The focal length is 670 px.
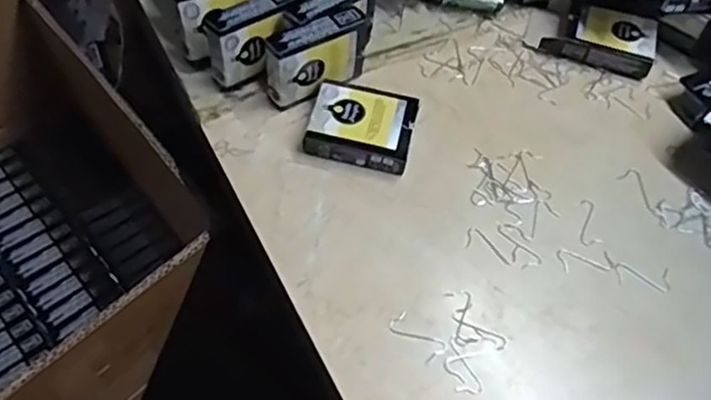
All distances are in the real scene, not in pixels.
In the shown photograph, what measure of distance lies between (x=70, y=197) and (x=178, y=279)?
0.285m

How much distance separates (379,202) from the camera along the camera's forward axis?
1.463 ft

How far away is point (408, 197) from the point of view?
0.449 metres

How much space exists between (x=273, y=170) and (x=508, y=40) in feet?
0.757

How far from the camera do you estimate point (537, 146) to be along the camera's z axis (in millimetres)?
484

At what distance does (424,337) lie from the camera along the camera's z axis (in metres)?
0.393

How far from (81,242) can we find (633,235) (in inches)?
19.80

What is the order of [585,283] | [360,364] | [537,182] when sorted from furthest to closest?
[537,182]
[585,283]
[360,364]

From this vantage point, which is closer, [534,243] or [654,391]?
[654,391]

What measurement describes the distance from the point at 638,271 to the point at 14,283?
546 millimetres

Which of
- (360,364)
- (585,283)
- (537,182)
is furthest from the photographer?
(537,182)

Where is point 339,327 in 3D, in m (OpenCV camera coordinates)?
(-0.010, 0.075, 0.392)

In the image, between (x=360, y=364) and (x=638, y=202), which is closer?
(x=360, y=364)

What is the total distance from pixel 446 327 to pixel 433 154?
5.13 inches

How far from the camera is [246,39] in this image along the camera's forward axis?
463 mm

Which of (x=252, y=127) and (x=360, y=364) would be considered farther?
(x=252, y=127)

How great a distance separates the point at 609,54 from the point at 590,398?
279mm

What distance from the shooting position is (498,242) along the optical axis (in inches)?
17.10

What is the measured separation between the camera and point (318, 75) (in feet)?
1.555

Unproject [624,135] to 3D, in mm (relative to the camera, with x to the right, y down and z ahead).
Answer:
(200, -48, 495)

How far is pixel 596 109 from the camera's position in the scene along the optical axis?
20.00 inches

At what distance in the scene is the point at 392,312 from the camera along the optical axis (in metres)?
0.400

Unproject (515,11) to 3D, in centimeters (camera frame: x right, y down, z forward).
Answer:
(13.8, -16.1, 57.0)
